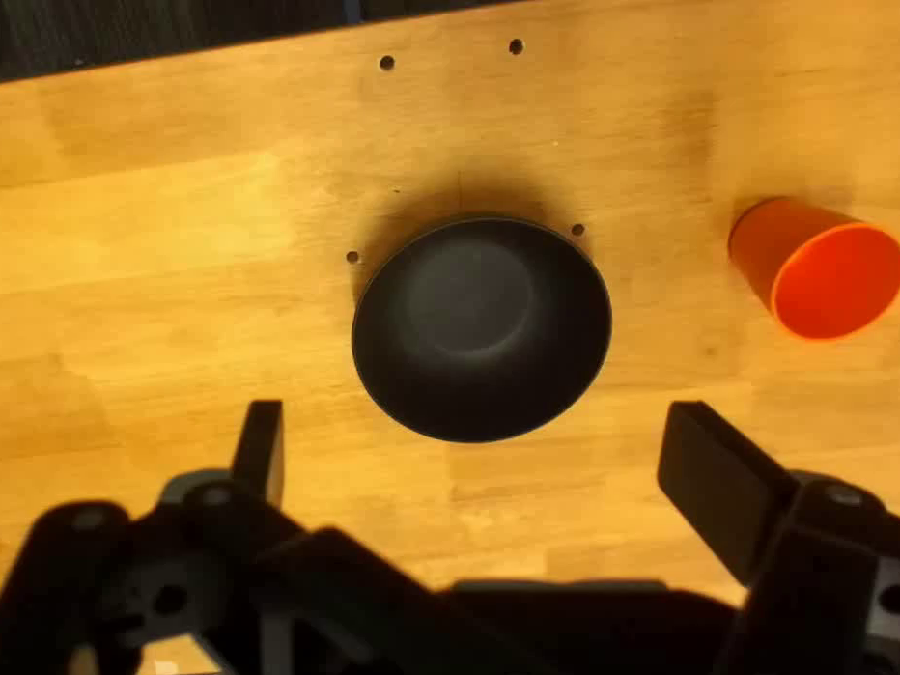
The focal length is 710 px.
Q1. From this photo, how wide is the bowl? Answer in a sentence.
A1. The width of the bowl is 17.2 cm.

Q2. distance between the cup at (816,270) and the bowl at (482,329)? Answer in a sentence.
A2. A straight line from the cup to the bowl would be 22.8 cm long.

